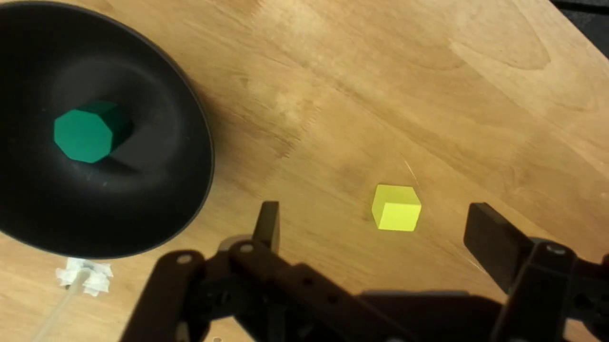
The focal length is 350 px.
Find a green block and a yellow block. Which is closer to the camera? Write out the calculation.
Green block: pixel (86, 133), depth: about 24.2 cm
Yellow block: pixel (396, 209), depth: about 30.8 cm
Depths: 24.2 < 30.8
Closer to the camera: green block
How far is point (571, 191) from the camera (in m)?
0.353
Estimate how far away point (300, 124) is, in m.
0.296
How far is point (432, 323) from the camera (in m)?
0.085
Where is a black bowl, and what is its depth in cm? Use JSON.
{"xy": [159, 206], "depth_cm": 28.4}
